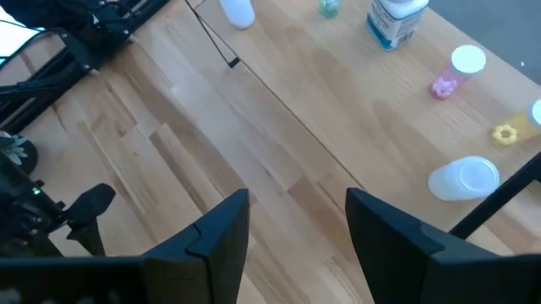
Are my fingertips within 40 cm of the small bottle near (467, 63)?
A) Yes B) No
A) Yes
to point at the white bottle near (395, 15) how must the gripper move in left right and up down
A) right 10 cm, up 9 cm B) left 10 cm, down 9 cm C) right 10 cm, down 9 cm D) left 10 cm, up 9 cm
A) right 10 cm, up 9 cm
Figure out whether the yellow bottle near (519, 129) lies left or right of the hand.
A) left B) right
B) right
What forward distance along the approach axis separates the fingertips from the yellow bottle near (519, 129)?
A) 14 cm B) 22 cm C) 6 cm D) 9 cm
A) 14 cm
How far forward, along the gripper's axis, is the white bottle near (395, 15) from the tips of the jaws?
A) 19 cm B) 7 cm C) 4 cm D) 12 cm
A) 19 cm
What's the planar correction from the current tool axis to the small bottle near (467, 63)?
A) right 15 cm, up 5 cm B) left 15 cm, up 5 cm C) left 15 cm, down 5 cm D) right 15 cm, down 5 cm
A) right 15 cm, up 5 cm
